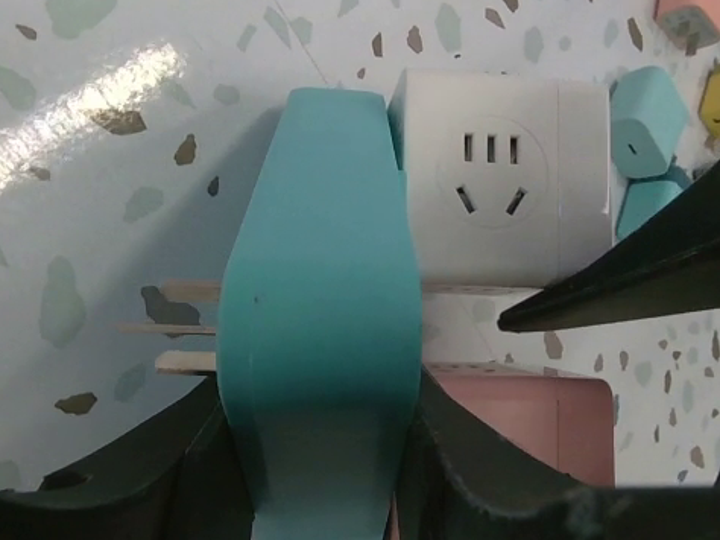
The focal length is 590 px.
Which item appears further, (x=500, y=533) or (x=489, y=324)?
(x=489, y=324)

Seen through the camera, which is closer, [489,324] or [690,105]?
[489,324]

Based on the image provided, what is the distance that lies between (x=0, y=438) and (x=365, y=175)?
117mm

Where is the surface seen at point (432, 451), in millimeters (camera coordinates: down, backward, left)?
(25, -83, -10)

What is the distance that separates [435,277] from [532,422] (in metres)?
0.044

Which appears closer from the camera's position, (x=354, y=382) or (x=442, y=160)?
(x=354, y=382)

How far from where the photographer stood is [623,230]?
12.66 inches

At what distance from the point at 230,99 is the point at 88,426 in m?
0.108

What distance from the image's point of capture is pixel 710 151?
39.7 cm

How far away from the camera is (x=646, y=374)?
0.341 metres

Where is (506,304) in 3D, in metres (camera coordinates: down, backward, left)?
(0.016, -0.270, -0.067)

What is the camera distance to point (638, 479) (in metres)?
0.334

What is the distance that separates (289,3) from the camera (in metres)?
0.206

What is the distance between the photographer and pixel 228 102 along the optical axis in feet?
0.630

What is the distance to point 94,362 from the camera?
0.546 feet

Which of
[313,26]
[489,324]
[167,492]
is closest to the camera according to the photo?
[167,492]

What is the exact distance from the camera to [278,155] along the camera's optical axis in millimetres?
132

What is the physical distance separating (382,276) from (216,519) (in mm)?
45

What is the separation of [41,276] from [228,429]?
91 millimetres

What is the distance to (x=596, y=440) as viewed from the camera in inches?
6.02

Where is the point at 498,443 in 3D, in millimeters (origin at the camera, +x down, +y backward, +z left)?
(25, -86, -20)

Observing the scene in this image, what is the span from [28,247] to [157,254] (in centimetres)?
3.5

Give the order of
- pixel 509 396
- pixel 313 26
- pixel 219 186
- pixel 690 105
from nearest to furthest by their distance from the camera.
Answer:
1. pixel 509 396
2. pixel 219 186
3. pixel 313 26
4. pixel 690 105
